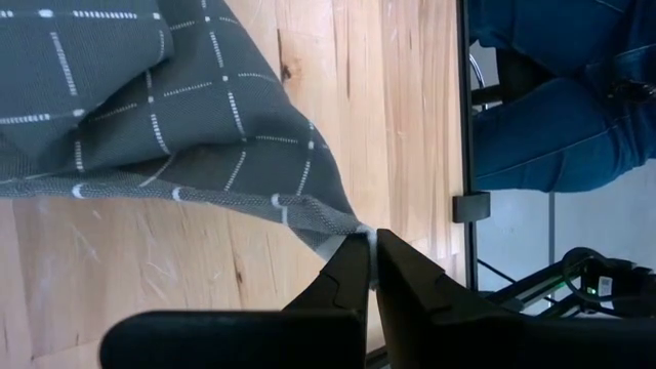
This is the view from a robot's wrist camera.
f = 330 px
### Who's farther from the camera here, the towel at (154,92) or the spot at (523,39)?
the spot at (523,39)

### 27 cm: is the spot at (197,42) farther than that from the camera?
no

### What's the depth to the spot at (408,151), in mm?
278 mm

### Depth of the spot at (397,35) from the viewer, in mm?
266 mm

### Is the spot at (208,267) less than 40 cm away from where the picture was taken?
yes

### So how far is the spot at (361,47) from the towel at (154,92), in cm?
16.1 cm

